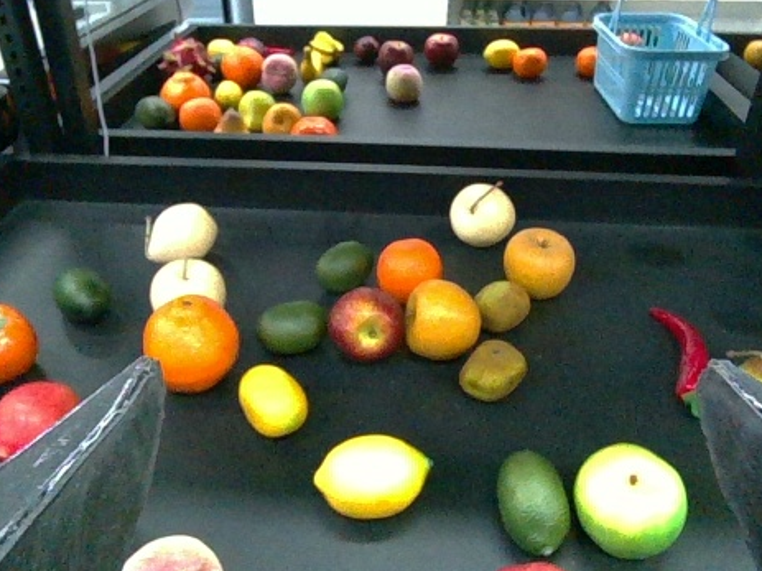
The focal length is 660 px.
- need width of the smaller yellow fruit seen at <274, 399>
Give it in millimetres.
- About 77 mm.
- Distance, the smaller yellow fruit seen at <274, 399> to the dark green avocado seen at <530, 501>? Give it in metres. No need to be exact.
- About 0.25 m.
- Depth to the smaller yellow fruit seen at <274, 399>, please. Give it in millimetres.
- About 618 mm.
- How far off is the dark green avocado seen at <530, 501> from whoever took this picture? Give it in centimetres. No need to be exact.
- About 53 cm.
